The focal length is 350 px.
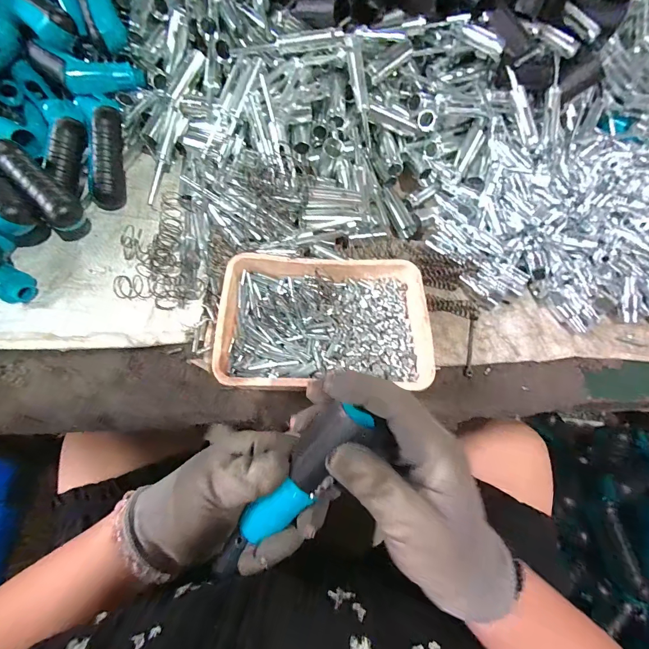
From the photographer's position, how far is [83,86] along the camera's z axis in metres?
0.420

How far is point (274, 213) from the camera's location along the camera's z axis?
1.299 feet

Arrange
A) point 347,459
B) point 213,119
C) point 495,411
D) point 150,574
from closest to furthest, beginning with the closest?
point 347,459, point 150,574, point 495,411, point 213,119

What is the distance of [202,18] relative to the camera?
16.43 inches

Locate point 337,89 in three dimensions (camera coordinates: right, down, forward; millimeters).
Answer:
(16, -291, 434)

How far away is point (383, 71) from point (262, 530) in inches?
19.97

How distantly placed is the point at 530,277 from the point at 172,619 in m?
0.460

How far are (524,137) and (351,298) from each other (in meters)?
0.347

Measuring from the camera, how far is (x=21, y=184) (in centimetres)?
35.0

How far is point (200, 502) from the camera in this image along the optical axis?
9.04 inches

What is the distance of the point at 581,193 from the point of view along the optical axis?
1.314ft

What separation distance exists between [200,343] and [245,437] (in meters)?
0.133

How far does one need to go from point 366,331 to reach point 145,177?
1.137ft

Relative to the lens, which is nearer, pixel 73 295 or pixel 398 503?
pixel 398 503

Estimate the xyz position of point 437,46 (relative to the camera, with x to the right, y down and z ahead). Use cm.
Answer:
(14.6, -35.8, 45.2)

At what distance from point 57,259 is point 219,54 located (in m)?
0.311

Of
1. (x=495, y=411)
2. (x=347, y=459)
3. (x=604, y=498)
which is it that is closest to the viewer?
(x=347, y=459)

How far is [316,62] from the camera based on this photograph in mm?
423

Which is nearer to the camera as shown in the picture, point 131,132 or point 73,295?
point 73,295

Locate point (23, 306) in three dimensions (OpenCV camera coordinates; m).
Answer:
(-0.311, -0.018, 0.362)

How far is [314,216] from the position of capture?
1.282 feet

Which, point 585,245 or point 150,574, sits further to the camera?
point 585,245

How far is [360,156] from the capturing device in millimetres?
453
